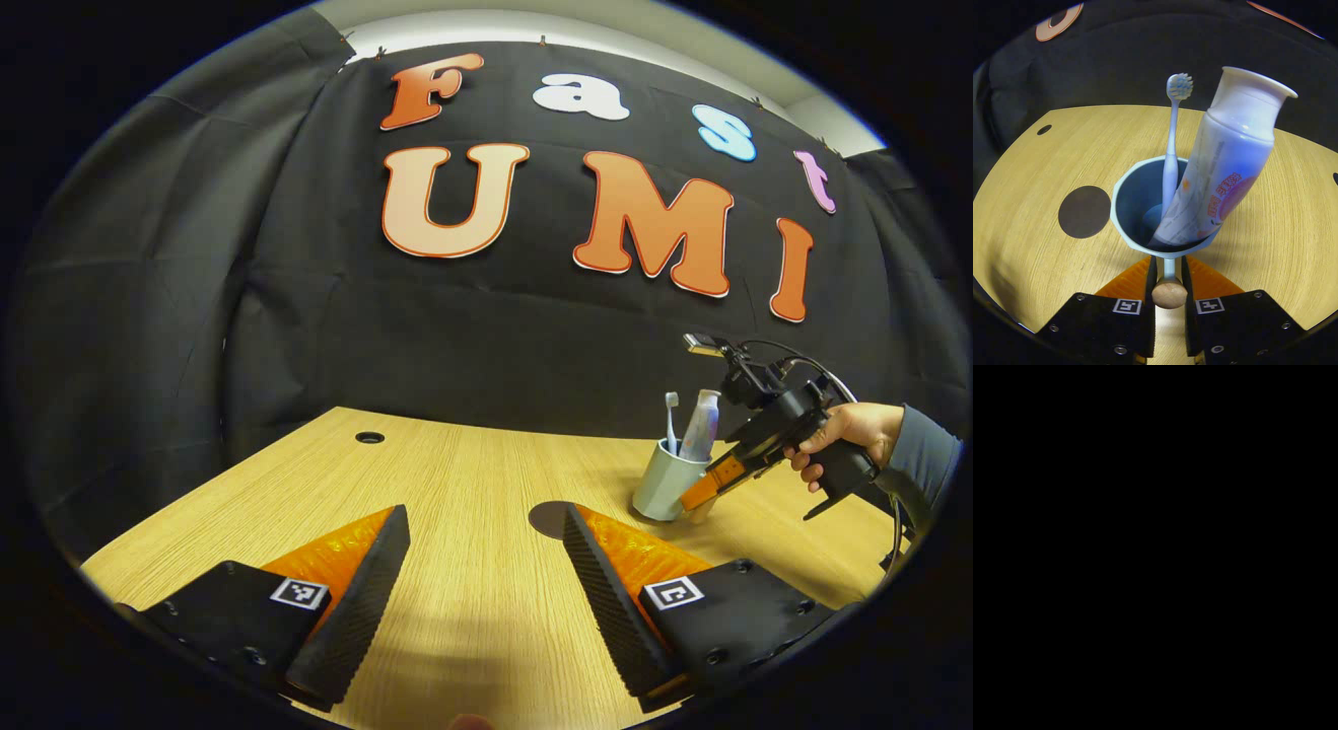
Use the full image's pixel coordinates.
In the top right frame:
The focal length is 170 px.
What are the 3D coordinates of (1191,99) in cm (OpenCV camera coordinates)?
(8.3, -22.6, 33.4)

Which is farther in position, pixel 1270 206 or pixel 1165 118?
pixel 1165 118

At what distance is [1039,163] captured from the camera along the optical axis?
0.304m

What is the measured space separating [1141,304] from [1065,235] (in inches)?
7.45

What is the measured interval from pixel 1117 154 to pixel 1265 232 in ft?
0.930

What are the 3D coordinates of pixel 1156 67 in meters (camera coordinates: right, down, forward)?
(-0.004, -0.288, 0.275)

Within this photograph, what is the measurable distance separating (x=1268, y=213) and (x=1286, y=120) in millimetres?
272

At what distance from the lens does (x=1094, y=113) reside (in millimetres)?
402

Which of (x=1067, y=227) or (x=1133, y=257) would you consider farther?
(x=1067, y=227)

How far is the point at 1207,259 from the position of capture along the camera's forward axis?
17.1 centimetres

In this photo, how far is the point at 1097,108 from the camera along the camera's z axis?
0.422 metres

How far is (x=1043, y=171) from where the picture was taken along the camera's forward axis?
0.285 metres

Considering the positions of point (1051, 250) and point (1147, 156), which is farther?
point (1147, 156)

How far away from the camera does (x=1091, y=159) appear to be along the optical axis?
28.6 centimetres

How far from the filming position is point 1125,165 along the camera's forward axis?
270mm

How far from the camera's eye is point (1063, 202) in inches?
9.32

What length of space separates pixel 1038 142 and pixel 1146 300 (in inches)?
19.24
